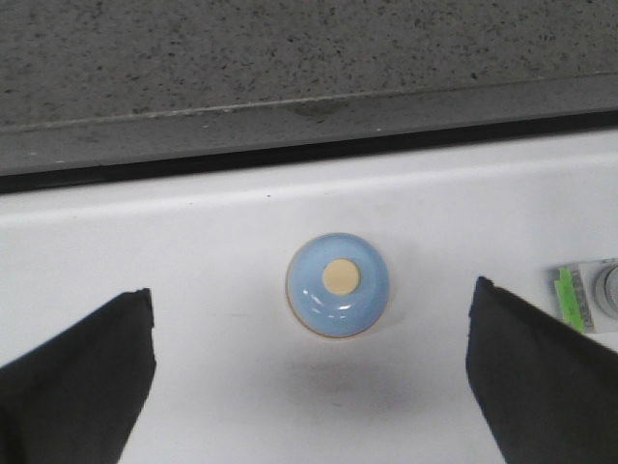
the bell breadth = 2.3 inches
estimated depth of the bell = 10.0 inches
